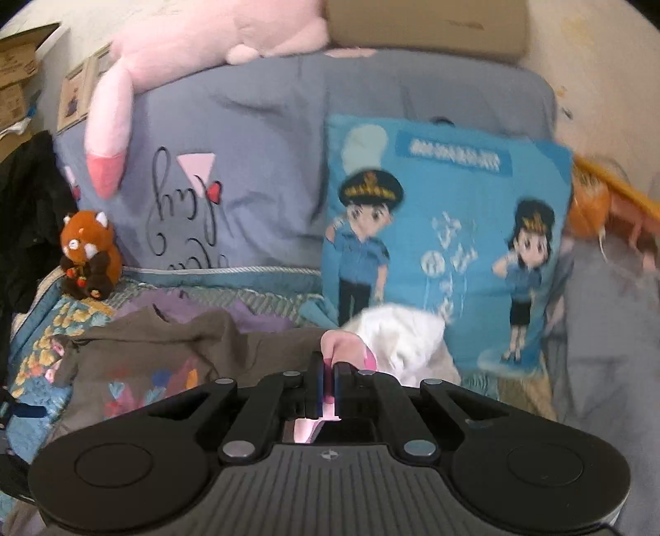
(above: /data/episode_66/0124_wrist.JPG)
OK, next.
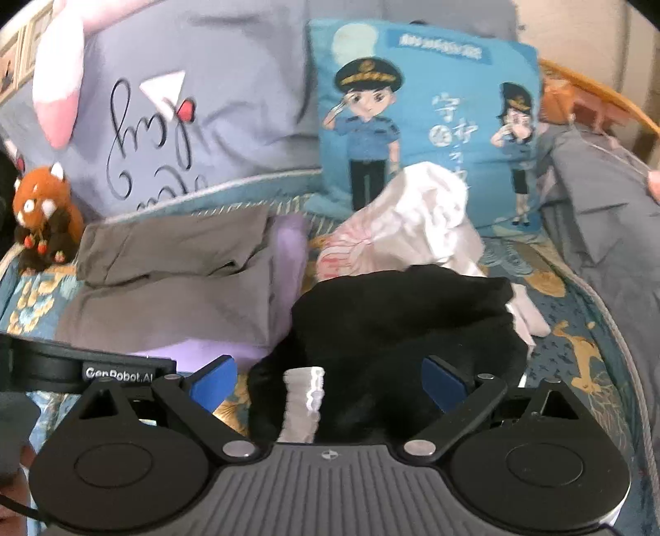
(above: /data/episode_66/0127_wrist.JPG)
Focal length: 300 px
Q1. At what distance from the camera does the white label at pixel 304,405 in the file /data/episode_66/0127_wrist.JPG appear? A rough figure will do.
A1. 23 cm

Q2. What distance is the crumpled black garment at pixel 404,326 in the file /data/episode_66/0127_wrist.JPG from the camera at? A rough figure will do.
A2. 24 cm

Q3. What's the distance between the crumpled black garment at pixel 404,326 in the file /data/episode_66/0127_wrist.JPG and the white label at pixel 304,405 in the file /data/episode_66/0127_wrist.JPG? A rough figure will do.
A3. 10 cm

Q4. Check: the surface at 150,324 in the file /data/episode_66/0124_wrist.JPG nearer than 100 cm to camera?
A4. Yes

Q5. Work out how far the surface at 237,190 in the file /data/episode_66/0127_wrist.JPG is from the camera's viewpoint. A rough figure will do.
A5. 55 cm

